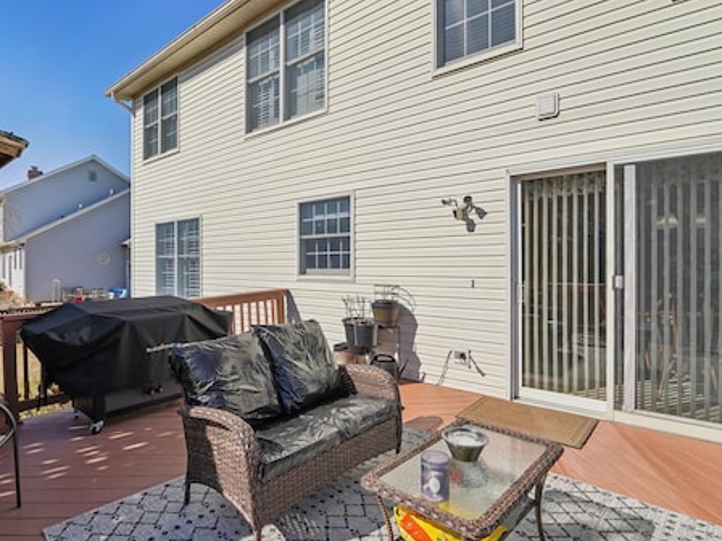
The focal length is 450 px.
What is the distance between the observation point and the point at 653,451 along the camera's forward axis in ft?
12.1

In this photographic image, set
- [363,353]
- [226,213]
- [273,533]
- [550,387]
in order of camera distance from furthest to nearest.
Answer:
[226,213], [363,353], [550,387], [273,533]

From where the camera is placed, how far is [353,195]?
6034 mm

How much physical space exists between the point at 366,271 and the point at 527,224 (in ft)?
6.85

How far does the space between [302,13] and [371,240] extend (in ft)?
12.1

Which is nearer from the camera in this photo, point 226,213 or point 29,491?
point 29,491

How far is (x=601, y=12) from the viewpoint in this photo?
425 centimetres

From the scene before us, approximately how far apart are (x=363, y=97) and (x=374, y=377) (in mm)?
3964

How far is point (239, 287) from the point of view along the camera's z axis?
7669 mm

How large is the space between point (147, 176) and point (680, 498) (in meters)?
9.89

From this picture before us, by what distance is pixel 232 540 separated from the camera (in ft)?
7.98

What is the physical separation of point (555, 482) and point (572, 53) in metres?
3.74

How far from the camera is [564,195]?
180 inches

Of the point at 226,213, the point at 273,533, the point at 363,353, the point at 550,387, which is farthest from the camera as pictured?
the point at 226,213

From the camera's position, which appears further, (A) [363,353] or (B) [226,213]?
(B) [226,213]

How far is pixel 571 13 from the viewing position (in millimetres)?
4395

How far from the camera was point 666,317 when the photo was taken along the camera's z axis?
160 inches

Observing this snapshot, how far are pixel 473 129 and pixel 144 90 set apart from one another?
7.78 metres

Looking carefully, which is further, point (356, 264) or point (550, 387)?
point (356, 264)

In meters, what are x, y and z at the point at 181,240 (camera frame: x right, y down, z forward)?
(-3.72, -0.62, 8.88)

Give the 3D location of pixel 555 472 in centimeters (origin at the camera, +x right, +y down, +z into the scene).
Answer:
(135, 142, 335)

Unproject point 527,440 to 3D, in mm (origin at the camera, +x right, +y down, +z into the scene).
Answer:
(914, 941, 2625)

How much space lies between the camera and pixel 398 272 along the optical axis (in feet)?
18.6
